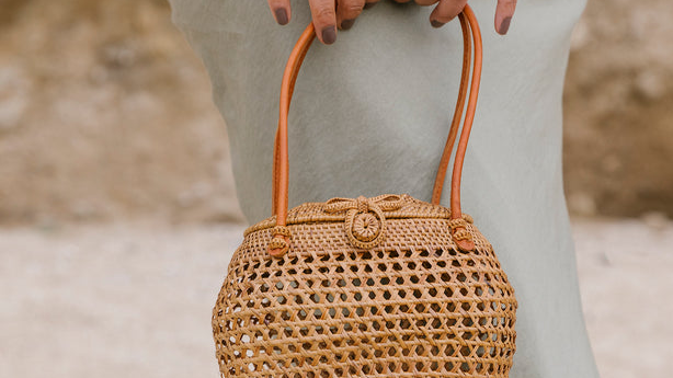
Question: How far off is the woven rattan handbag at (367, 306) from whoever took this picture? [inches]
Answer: 44.9

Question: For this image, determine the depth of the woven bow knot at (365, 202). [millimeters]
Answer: 1177

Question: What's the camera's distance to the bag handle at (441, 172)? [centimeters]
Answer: 123.8

